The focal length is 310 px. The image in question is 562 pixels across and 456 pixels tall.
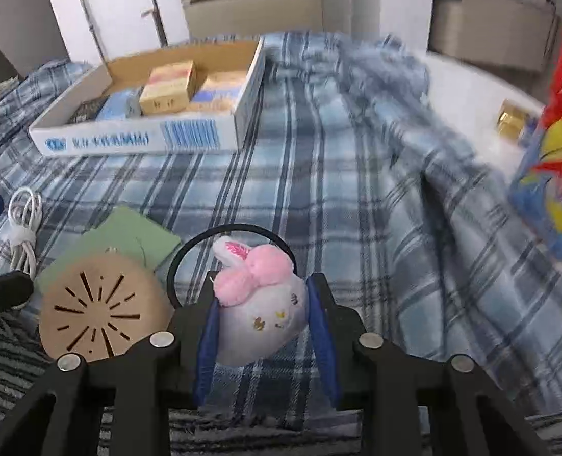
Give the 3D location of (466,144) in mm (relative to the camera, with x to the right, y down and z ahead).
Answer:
(165, -69, 234)

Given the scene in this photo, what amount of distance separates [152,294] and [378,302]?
12.3 cm

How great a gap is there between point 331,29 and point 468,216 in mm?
1715

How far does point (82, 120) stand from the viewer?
27.7 centimetres

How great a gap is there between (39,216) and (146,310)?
0.16 m

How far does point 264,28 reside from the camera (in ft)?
3.28

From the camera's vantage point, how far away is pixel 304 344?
15.5cm

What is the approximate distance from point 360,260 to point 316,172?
0.250 ft

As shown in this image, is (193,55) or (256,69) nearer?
(256,69)

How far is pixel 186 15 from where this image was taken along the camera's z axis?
933mm

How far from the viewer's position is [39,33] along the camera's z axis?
2009 millimetres

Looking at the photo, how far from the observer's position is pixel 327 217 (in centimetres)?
20.2

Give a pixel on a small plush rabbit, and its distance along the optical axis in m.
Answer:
(259, 306), 0.104 m

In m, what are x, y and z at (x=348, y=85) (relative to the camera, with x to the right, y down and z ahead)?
(0.070, -0.143, 0.291)

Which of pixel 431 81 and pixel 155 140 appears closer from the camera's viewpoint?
pixel 155 140

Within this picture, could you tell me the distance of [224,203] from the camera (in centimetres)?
22.1

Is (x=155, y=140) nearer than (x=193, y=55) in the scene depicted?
Yes

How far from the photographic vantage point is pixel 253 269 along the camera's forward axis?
10.8cm
